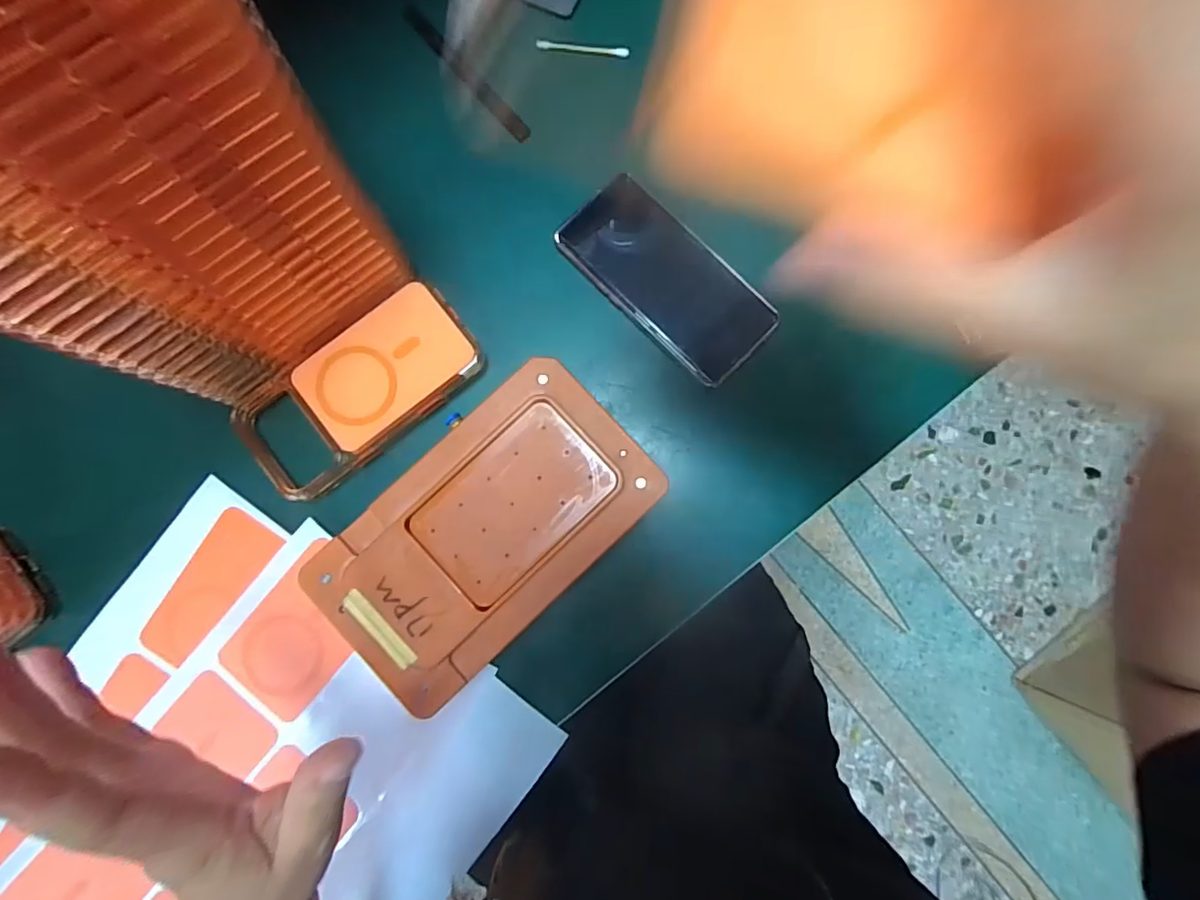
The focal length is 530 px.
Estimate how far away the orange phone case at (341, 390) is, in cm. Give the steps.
Endpoints: (259, 466), (459, 321)
Real size ≈ 16.9 cm
Size in pixels = √((459 − 259)² + (466 − 321)²) = 247 px
Depth = focal length × real size / size in pixels = 530 × 16.9 / 247 = 36.3 cm
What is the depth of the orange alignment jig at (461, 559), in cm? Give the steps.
Endpoints: (357, 652), (611, 416)
Real size ≈ 20.2 cm
Size in pixels = √((611 − 357)² + (652 − 416)²) = 347 px
Depth = focal length × real size / size in pixels = 530 × 20.2 / 347 = 30.9 cm
